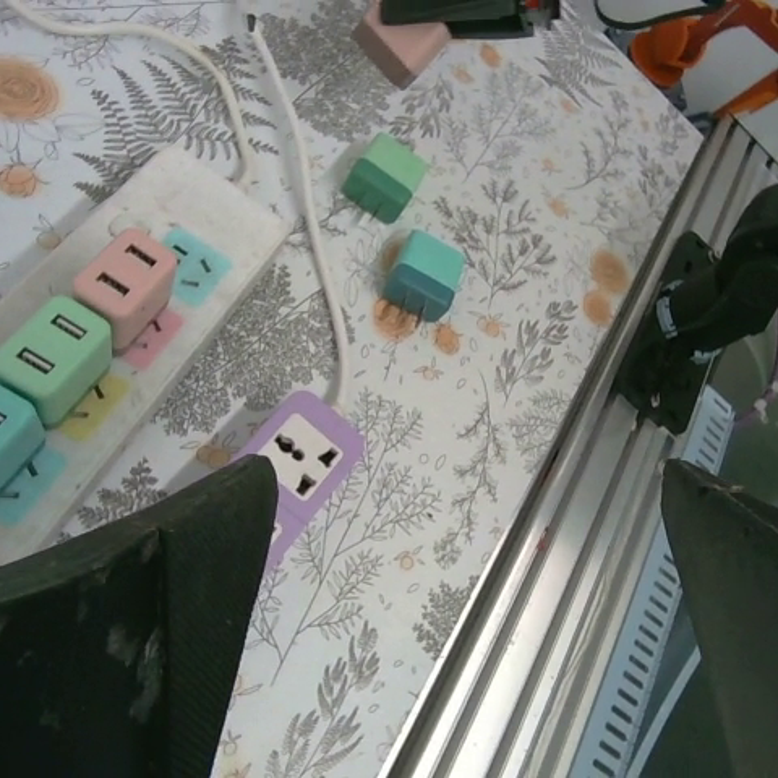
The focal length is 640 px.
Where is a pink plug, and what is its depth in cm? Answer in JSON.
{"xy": [127, 284], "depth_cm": 26.1}
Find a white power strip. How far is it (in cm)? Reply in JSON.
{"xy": [177, 193], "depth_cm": 33.3}
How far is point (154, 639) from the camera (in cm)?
9.4
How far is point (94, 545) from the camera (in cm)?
9.2
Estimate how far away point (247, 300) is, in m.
0.365
